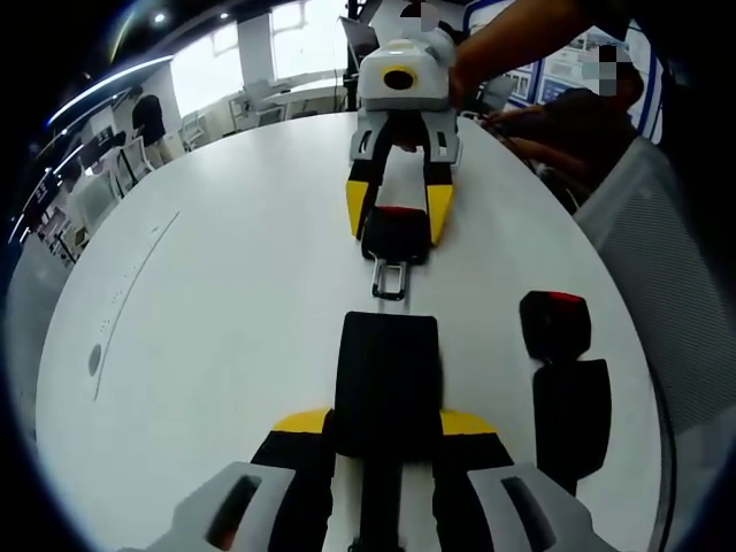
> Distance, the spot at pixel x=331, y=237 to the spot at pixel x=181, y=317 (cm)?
about 16 cm
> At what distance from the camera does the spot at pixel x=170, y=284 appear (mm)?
about 183 mm
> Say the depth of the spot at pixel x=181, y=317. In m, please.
about 0.16 m
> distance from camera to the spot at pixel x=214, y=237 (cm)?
about 22 cm
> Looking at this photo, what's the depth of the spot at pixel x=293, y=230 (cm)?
about 22 cm
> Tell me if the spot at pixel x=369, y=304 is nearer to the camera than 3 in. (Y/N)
N
